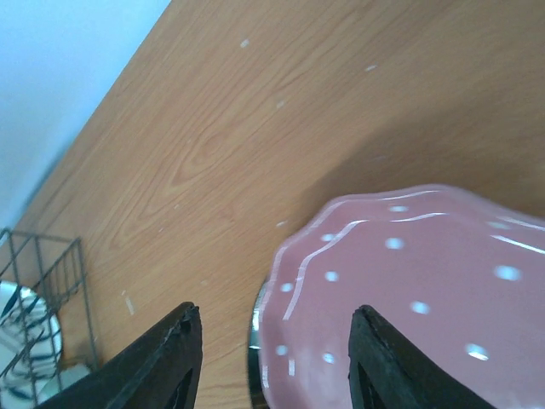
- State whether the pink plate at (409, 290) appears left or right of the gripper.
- right
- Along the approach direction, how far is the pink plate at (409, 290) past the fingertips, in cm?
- 6.4 centimetres
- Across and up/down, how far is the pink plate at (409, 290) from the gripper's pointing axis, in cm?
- 6.9 centimetres right, then 4.8 centimetres down
